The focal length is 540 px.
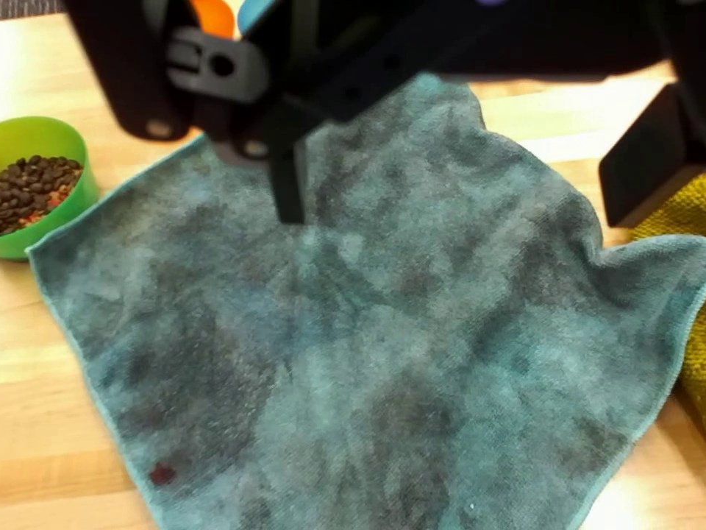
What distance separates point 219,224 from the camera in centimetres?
35.1

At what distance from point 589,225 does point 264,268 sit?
20.2 centimetres

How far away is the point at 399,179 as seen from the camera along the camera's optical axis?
36.7cm

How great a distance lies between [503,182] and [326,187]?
0.117 metres

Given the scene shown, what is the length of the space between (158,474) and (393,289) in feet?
0.546

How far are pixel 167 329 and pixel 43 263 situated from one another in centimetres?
9.8

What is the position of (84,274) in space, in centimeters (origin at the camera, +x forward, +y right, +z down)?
(34.5, -17.4, 0.6)

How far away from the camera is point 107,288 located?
1.110ft

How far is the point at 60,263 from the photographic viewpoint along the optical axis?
0.346m

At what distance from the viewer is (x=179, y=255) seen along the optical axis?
1.128ft

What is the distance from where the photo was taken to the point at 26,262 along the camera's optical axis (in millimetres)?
357

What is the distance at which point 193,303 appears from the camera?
0.330 m

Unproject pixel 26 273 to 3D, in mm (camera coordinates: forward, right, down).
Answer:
(353, -218, 6)

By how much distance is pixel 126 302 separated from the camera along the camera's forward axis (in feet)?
1.091

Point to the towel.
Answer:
(364, 346)
